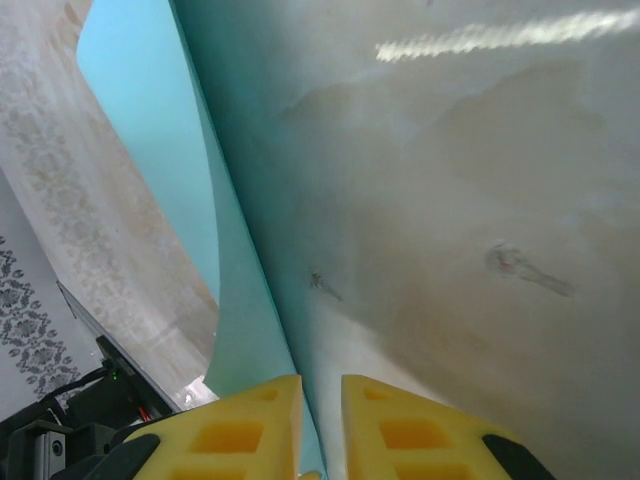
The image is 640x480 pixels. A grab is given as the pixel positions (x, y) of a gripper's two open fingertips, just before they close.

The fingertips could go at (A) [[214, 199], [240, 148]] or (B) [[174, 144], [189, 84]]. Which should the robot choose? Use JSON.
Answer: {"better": "A", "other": "misses"}

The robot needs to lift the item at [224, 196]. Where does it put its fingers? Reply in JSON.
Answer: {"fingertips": [[213, 208], [240, 130]]}

